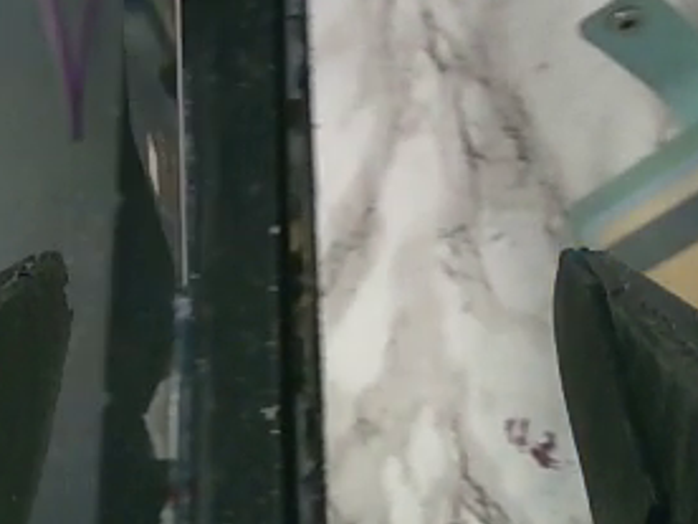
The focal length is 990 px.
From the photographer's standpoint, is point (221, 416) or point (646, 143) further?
point (221, 416)

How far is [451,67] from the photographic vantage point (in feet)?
1.153

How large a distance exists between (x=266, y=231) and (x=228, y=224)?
2.7cm

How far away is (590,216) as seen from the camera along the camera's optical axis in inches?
11.59

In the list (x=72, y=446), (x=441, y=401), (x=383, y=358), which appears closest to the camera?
(x=441, y=401)

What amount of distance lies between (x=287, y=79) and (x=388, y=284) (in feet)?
0.405

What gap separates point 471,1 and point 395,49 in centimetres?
3.9

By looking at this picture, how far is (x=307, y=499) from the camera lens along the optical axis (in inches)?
14.43

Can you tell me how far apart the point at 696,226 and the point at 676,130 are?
33 millimetres

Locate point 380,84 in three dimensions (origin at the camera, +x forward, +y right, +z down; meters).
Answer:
(0.379, 0.012, -0.069)

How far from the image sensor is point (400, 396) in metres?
0.337

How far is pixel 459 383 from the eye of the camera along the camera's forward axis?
12.57 inches

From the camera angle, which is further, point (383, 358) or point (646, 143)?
point (383, 358)

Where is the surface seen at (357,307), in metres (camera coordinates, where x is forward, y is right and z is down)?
(0.362, 0.003, 0.016)

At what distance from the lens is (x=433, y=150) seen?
35.0 centimetres

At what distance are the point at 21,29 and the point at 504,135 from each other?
459 millimetres

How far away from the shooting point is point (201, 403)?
42.2 cm

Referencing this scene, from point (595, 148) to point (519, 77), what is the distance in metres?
0.043

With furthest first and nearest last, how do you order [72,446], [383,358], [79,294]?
[79,294]
[72,446]
[383,358]

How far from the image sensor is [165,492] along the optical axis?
422 mm

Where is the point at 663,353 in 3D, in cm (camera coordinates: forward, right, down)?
(10.6, 3.3, 0.9)

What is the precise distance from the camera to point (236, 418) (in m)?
0.402

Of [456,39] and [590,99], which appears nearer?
[590,99]
